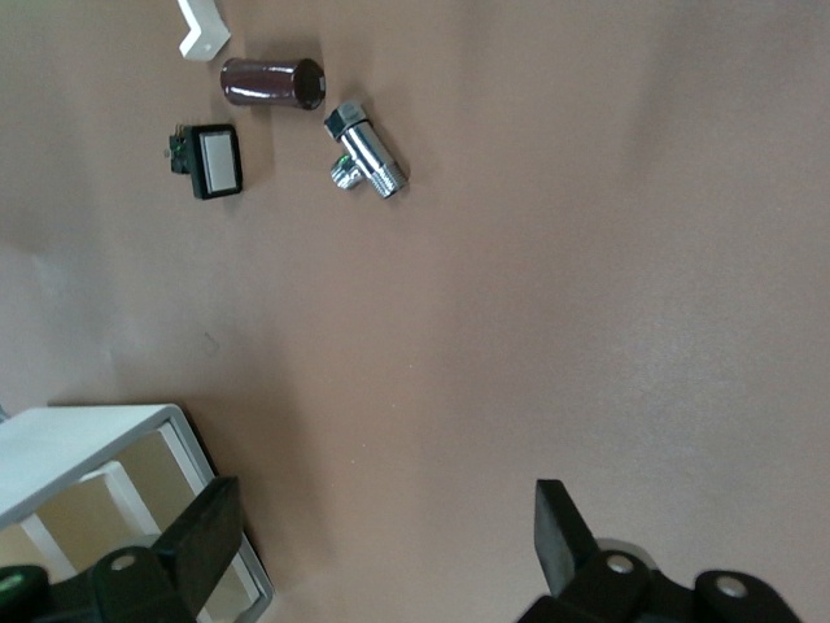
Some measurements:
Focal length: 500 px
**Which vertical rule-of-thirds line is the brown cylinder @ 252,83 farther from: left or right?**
right

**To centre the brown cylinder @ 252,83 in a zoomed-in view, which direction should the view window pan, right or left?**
left

